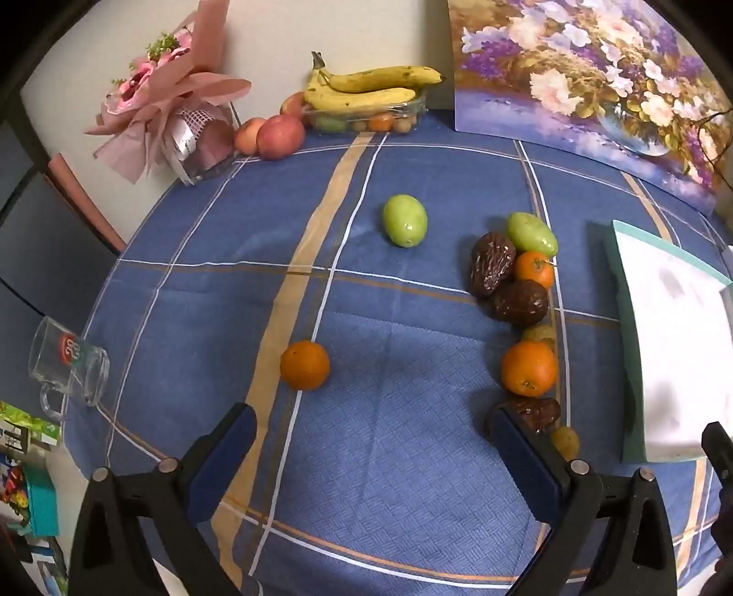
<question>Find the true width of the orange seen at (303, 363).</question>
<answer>About 1.3 in.</answer>
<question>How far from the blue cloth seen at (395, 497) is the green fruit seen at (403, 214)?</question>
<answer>About 8.4 in.</answer>
